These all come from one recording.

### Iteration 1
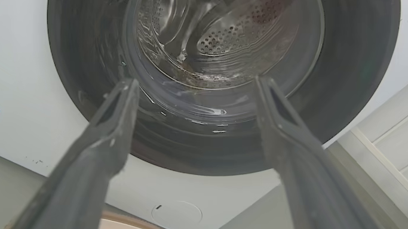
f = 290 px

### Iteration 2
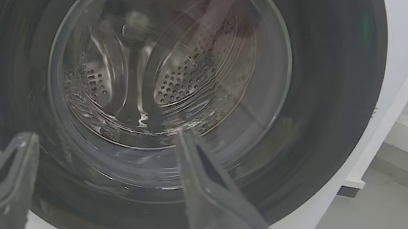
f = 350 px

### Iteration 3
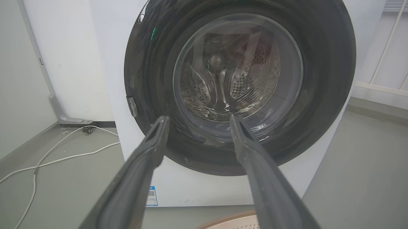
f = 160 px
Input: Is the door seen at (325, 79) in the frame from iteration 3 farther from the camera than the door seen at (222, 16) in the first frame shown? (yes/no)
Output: No.
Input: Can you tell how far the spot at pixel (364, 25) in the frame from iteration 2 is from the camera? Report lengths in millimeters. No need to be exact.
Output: Around 431 mm.
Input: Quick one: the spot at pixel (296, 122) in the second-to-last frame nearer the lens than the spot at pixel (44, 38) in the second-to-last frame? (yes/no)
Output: No.
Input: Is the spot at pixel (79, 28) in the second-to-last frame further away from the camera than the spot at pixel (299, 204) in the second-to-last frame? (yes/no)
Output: No.
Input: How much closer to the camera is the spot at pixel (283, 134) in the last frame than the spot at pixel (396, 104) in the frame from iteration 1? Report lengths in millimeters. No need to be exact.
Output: 1285 mm.
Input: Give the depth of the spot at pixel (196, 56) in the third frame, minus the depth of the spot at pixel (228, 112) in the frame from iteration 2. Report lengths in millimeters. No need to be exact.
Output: -167 mm.
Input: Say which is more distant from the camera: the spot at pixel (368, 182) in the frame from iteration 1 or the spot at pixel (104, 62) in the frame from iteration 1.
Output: The spot at pixel (368, 182) in the frame from iteration 1.
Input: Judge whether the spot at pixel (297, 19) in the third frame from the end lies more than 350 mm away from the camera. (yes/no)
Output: Yes.
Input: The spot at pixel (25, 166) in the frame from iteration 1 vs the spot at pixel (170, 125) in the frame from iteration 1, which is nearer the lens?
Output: The spot at pixel (170, 125) in the frame from iteration 1.
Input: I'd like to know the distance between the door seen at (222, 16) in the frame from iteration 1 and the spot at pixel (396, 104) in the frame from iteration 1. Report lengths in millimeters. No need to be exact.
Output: Around 1631 mm.
